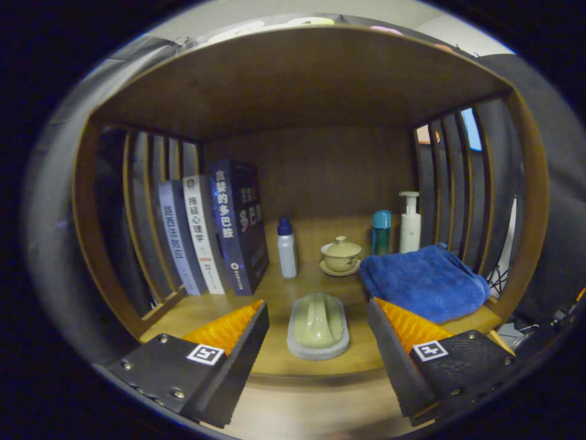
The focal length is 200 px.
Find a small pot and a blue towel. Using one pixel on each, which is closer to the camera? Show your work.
Small pot: pixel (340, 252), depth ≈ 36.8 cm
Blue towel: pixel (422, 280), depth ≈ 25.4 cm
Comparison: 25.4 < 36.8
Closer: blue towel
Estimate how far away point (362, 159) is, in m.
0.435
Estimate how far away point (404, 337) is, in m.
0.086
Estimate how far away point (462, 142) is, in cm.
24.0
